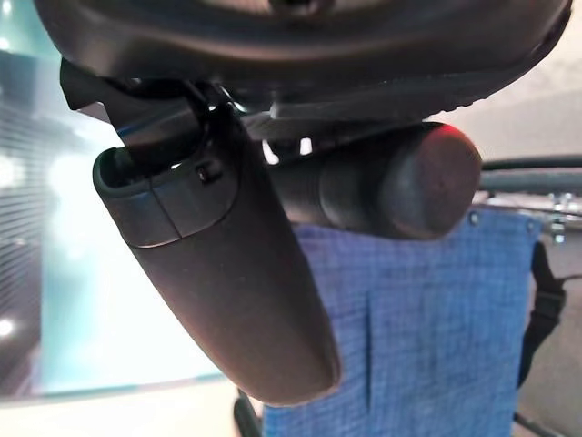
Query: How much further from the camera does the surface at <337, 381> appear to be than the surface at <200, 263>? (Unit: mm) Use a full sentence.
Result: The additional distance from the camera to the surface at <337, 381>, beyond the surface at <200, 263>, is 24 mm.
Query: If I'm looking through this camera, how far away is the surface at <217, 15>? (Unit: mm) Use a full sentence.
Result: The distance from the camera to the surface at <217, 15> is 38 mm.
Query: Find the distance between the surface at <264, 350> and the surface at <217, 15>. (Unit: mm) Use a full sentence.
Result: Measured point to point, the surface at <264, 350> and the surface at <217, 15> are 68 mm apart.
